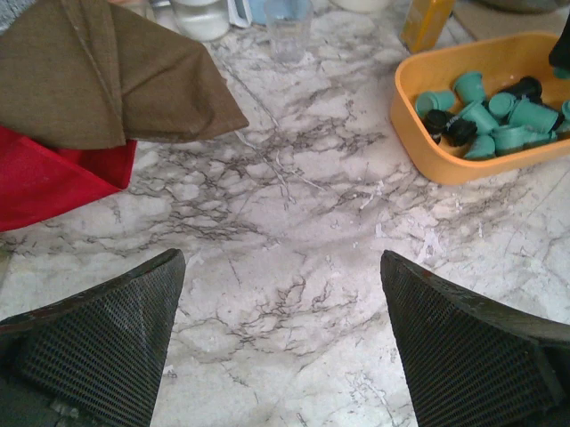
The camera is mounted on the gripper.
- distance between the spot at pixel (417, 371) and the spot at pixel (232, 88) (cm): 44
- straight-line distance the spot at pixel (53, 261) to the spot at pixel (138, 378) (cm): 33
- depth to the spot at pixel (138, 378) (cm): 10
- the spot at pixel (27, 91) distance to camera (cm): 38
